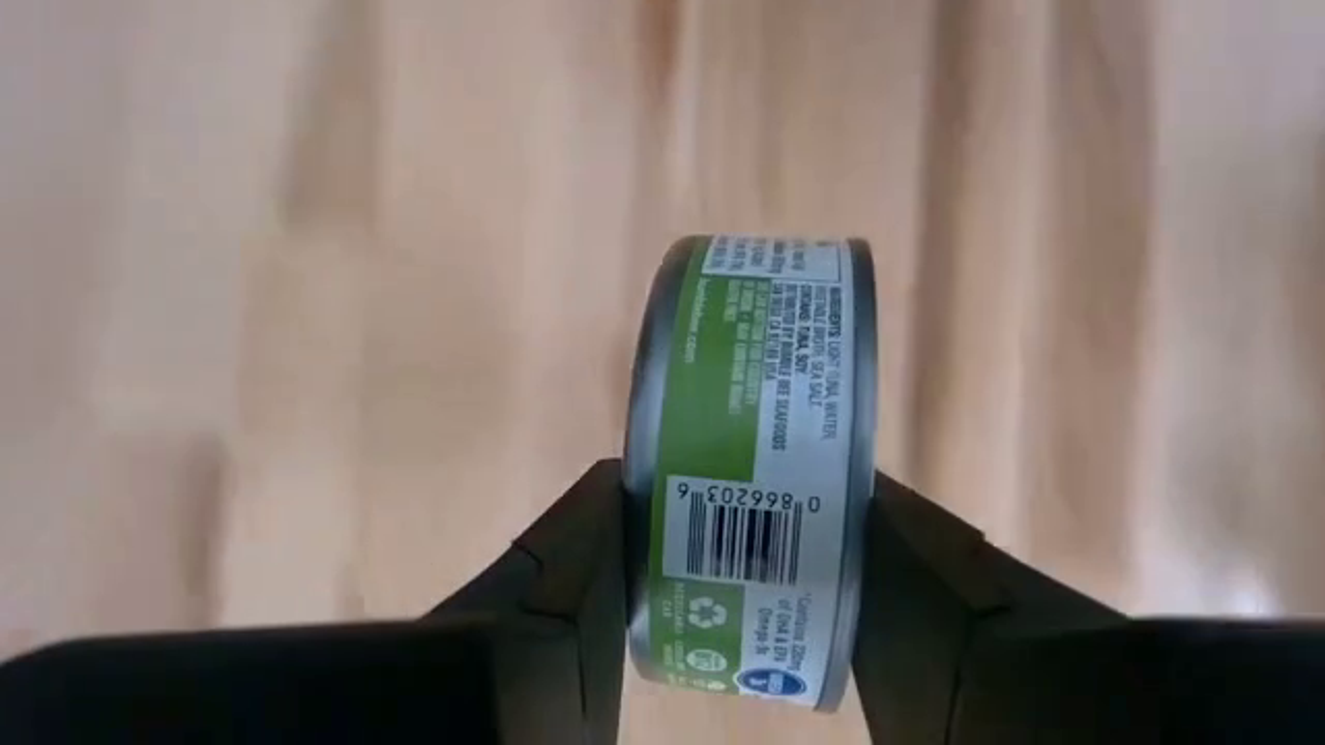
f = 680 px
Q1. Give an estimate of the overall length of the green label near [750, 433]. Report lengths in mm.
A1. 67 mm

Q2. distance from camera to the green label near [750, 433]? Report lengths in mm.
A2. 87 mm

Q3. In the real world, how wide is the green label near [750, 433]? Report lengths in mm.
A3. 25 mm

